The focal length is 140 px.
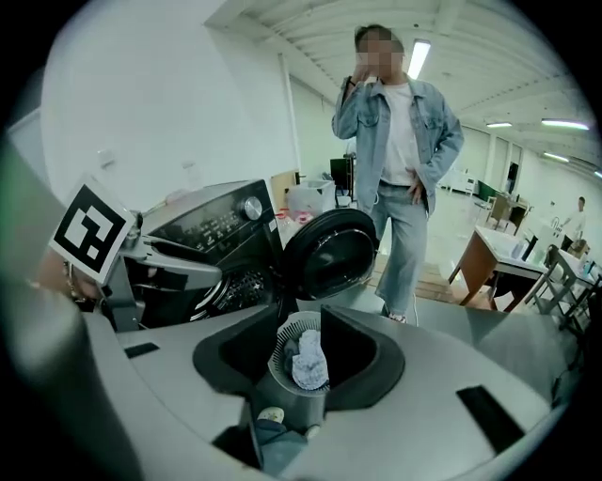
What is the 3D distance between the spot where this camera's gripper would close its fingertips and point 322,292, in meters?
0.51

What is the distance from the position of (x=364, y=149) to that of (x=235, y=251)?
647 millimetres

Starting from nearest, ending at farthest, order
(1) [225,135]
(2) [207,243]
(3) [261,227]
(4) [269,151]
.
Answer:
(2) [207,243] < (3) [261,227] < (1) [225,135] < (4) [269,151]

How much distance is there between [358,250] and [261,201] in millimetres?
417

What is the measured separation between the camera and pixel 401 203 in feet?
1.82

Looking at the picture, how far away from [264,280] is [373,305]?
0.77 m

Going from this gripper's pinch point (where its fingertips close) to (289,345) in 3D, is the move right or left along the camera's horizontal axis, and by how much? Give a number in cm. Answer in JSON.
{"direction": "left", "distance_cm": 4.9}

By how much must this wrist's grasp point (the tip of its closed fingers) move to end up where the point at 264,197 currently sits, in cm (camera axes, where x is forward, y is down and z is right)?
(31.6, -17.7, -10.5)

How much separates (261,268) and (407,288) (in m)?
0.69

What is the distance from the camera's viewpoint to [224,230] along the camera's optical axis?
0.31 metres

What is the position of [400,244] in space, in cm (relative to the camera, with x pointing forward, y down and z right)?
(57.7, 3.3, 45.9)

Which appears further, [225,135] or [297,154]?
[297,154]

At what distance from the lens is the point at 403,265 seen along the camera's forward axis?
1.883ft

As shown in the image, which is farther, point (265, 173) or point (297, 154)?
point (297, 154)

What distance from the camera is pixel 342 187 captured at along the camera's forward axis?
2777 mm

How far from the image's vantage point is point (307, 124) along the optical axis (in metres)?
2.14

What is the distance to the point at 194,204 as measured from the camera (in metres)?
0.27

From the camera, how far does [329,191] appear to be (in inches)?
69.50

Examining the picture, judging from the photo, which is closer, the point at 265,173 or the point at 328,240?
the point at 328,240

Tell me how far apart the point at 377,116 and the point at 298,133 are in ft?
6.47

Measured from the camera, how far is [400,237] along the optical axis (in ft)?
1.89

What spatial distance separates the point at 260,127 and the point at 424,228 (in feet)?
5.42

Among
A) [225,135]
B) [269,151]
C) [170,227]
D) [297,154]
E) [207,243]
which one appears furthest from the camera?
[297,154]

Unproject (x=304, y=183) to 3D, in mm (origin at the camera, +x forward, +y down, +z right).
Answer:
(1945, -772, 48)

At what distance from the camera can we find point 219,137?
91.9 cm

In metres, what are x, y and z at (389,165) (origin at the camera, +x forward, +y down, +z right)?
(0.517, -0.312, 0.385)

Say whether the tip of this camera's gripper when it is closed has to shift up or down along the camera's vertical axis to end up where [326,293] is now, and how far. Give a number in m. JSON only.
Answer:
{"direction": "down", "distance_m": 0.190}
